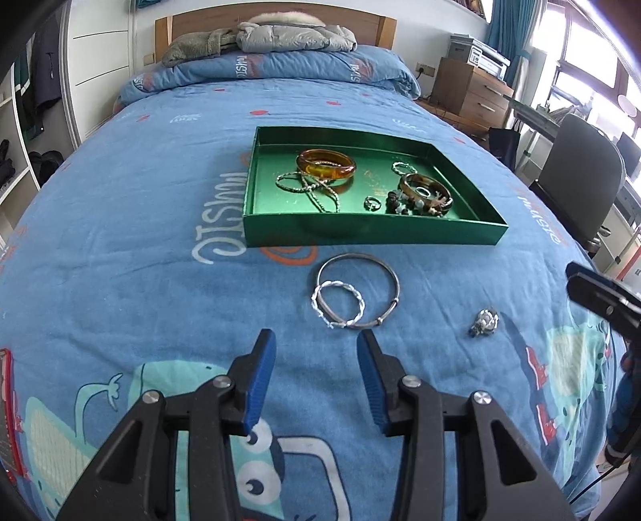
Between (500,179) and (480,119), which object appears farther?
(480,119)

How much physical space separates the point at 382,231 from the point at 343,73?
1155mm

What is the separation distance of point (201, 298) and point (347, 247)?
130 mm

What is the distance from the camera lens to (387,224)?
208 mm

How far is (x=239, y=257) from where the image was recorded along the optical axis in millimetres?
198

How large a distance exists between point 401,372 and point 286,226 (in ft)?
0.472

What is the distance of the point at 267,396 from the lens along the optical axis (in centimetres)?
13.9

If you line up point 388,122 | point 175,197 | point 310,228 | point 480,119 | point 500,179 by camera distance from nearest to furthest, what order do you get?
point 310,228 → point 175,197 → point 500,179 → point 388,122 → point 480,119

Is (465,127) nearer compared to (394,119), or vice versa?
(394,119)

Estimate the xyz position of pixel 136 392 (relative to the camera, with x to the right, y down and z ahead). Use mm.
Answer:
(-126, 85, 121)

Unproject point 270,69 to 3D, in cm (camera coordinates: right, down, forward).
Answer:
(-21.4, -91.4, 82.9)

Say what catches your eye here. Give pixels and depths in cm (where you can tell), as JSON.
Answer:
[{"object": "silver bangles", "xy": [357, 293]}, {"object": "bedspread", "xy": [120, 241], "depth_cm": 19.6}]

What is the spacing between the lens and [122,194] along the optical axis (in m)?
0.245

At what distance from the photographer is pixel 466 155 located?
1.577ft

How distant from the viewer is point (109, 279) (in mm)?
168

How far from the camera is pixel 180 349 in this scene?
147mm

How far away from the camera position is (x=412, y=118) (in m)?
0.624

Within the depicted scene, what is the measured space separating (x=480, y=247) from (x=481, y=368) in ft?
0.497
